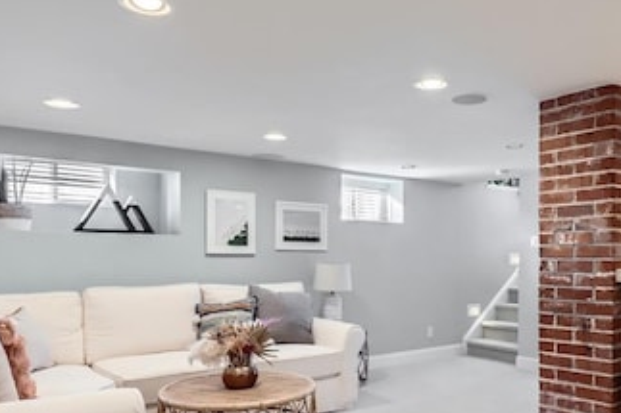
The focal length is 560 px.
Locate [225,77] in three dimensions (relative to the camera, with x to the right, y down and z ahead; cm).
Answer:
(-41, -65, 306)

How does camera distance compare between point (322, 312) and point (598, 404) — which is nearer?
point (598, 404)

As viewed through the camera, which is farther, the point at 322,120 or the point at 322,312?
the point at 322,312

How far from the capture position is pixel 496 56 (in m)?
2.56

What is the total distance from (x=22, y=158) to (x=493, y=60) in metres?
3.59

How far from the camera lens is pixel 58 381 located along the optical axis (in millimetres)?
3479

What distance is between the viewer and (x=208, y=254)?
17.0 feet

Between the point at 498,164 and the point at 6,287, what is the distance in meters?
4.21

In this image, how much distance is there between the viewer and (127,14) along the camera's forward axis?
7.68ft

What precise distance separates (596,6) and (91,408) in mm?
2467

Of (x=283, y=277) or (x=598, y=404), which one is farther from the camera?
(x=283, y=277)

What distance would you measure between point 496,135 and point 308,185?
7.12 feet

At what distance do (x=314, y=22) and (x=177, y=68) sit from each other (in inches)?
35.9

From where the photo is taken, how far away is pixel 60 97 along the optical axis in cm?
358

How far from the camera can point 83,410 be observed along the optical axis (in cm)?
228

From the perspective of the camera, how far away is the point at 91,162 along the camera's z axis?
474cm

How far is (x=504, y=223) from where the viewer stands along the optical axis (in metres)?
7.29

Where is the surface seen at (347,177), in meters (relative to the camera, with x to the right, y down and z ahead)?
(0.43, -0.30, 6.20)

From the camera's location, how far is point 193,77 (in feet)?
10.1

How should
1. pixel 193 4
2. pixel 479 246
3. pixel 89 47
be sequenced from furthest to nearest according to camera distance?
pixel 479 246, pixel 89 47, pixel 193 4

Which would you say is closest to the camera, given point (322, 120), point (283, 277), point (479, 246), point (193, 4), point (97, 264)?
point (193, 4)

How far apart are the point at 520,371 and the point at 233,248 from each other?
10.3ft

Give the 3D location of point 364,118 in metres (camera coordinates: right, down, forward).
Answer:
(0.38, -0.58, 3.78)
